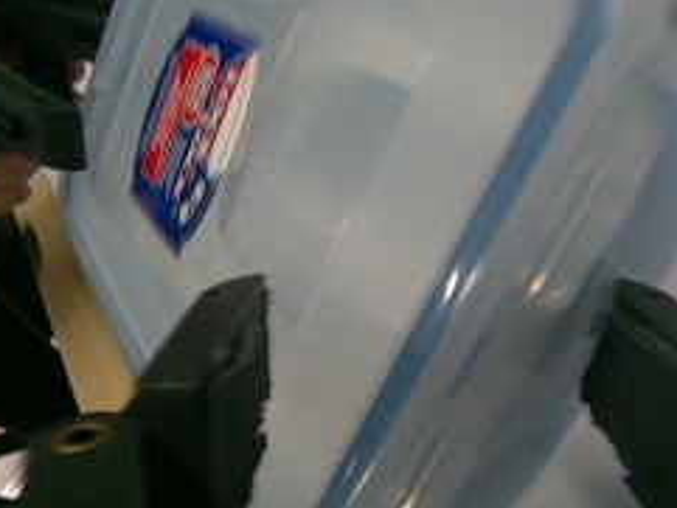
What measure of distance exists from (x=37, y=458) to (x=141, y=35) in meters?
0.183

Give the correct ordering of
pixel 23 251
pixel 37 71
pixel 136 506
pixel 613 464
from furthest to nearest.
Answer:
pixel 23 251 > pixel 37 71 > pixel 613 464 > pixel 136 506

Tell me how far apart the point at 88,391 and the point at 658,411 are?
30.3 cm

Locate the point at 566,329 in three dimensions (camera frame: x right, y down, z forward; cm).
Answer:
(3.4, 1.1, 8.9)

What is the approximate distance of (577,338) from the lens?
9.2 cm

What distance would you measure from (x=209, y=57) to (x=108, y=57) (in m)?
0.066

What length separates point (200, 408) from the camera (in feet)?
0.241

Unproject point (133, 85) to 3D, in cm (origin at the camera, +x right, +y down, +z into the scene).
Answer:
(-7.0, -5.8, 21.9)

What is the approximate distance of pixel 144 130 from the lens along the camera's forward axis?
208 mm

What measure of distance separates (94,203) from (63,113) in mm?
39

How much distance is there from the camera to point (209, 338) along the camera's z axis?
0.276 ft

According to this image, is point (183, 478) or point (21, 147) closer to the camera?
point (183, 478)

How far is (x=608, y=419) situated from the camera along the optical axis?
0.086m

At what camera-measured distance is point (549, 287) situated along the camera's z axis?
8.2cm

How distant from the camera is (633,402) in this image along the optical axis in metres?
0.079

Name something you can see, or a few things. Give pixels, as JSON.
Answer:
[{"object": "clear blue-rimmed plastic lidded box", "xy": [386, 231]}]

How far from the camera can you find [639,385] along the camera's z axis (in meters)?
0.078

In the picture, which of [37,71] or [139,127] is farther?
[37,71]
